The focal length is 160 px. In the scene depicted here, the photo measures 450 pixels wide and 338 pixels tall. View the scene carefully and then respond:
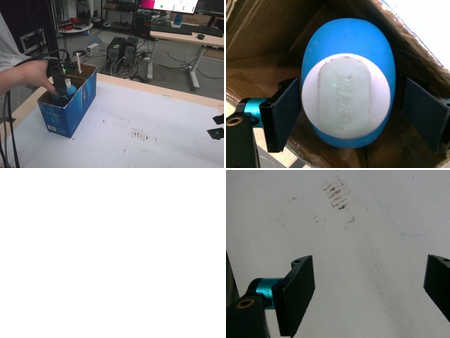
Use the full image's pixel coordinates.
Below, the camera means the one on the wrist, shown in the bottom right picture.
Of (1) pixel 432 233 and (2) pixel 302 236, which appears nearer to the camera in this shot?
(1) pixel 432 233

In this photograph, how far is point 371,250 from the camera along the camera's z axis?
265mm

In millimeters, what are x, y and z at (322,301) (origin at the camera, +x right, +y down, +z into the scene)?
(-25, 77, 262)

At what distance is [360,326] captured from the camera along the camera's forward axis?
0.783 feet

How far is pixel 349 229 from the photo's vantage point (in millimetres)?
284

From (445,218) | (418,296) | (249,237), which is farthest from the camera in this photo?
(249,237)

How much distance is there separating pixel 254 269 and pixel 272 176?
19.8cm

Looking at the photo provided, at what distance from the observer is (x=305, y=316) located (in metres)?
0.263

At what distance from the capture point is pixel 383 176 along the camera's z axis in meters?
0.297

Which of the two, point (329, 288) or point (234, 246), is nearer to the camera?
point (329, 288)

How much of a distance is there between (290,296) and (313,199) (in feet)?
0.902

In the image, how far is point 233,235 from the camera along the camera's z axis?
33.8cm

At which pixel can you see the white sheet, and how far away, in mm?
(388, 222), 271 mm

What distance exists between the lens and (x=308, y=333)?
25.5 cm

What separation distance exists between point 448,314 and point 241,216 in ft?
1.271

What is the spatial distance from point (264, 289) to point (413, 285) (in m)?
0.221

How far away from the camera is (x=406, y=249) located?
0.253 m

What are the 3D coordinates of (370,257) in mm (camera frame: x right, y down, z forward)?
(55, 5, 262)
